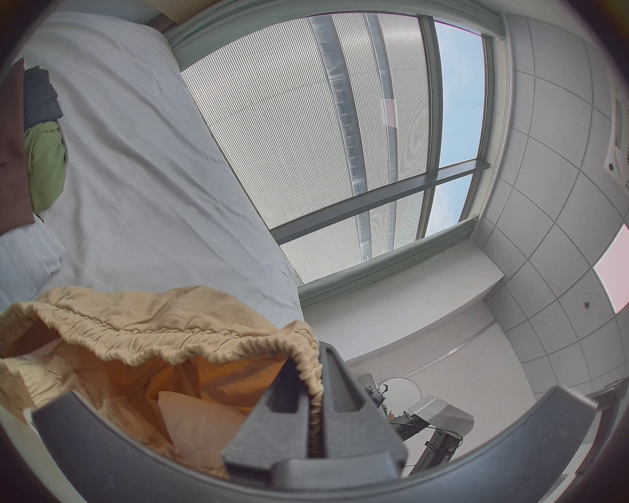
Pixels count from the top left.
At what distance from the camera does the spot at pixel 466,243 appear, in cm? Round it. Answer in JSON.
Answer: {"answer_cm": 213}
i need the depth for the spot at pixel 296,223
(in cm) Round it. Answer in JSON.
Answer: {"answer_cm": 151}
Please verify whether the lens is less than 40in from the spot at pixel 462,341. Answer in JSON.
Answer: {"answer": false}
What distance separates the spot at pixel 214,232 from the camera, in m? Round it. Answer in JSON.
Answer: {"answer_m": 0.54}
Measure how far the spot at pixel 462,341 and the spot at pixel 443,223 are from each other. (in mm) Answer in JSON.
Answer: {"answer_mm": 1726}
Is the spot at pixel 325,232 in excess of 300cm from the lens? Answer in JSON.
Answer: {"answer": false}
